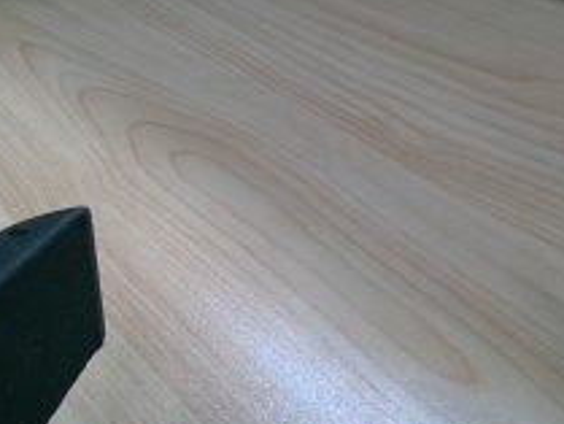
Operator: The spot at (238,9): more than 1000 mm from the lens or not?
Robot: Nope
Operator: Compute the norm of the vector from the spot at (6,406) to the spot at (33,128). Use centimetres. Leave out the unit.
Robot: 24.9
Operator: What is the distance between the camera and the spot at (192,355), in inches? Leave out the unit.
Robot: 7.9
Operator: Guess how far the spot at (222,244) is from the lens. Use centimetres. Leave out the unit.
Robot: 24.1
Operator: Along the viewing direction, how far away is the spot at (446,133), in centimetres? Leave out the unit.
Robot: 30.1
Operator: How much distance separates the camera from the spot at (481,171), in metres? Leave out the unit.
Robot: 0.278
